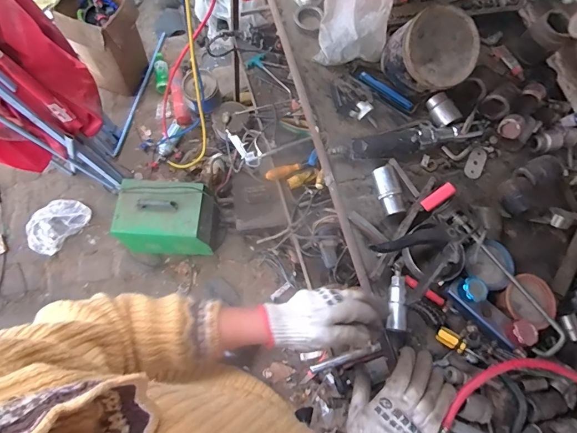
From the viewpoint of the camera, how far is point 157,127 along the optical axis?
1.701 meters

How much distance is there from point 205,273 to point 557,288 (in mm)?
1234

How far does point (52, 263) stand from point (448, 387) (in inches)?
59.90

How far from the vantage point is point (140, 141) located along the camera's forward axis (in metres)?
1.666

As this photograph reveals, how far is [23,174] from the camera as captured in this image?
1.555 metres

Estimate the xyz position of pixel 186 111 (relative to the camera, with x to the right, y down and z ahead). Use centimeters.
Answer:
(-47.6, -48.7, 167.7)

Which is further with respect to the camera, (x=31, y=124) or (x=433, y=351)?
(x=31, y=124)

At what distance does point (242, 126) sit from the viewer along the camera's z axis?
1.557 metres

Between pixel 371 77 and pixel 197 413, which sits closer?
pixel 197 413

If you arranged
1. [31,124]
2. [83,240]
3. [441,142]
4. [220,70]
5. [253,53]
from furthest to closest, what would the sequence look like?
[220,70], [83,240], [253,53], [31,124], [441,142]

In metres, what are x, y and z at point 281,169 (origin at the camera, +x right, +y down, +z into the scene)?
(-0.024, -0.143, 1.115)

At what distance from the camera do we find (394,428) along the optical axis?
487 mm

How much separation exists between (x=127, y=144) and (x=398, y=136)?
1398 millimetres

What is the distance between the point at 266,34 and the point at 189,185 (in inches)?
23.05

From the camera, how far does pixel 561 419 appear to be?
0.523m

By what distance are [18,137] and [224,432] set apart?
1.210 meters

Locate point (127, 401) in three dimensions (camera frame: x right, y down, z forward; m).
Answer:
(-0.110, 0.125, 0.245)

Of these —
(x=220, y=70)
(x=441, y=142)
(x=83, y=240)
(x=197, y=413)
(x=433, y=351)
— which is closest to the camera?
(x=197, y=413)

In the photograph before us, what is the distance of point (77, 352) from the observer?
352 mm

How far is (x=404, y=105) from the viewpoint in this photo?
0.669 meters

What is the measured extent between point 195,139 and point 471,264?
4.589 feet

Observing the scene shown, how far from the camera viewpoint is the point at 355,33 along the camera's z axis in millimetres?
633

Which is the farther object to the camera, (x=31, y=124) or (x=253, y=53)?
(x=253, y=53)
